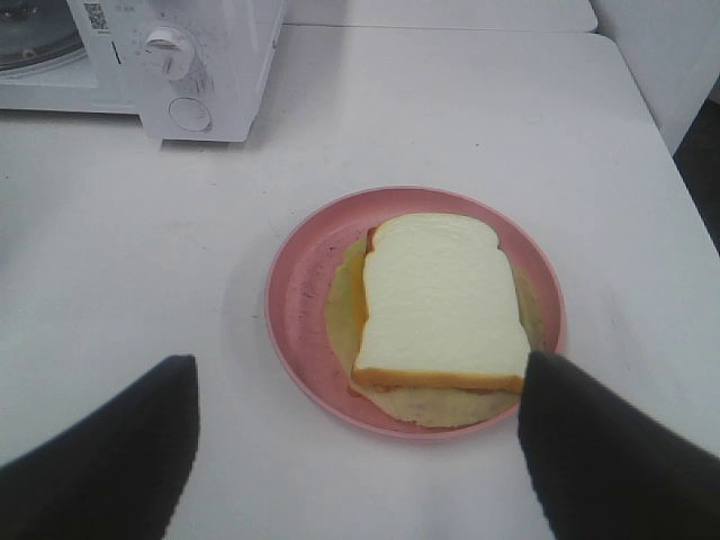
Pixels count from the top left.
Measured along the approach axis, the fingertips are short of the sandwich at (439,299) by 22.6 cm.
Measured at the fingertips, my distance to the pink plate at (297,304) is 29.9 cm.
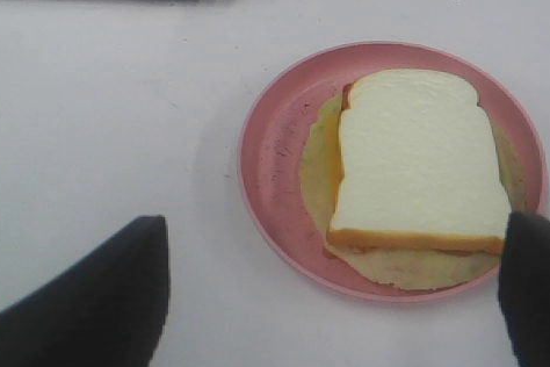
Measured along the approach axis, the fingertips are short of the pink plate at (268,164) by 27.3 cm.
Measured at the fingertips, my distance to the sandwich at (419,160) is 24.8 cm.
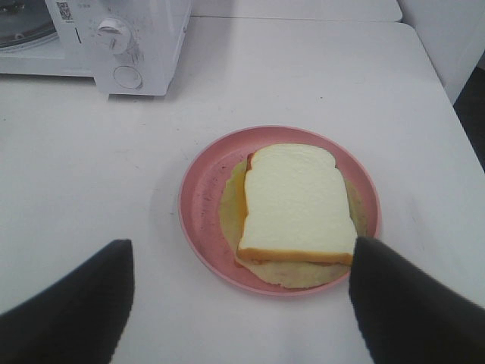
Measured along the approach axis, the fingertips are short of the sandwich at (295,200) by 22.7 cm.
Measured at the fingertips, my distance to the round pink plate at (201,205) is 29.9 cm.
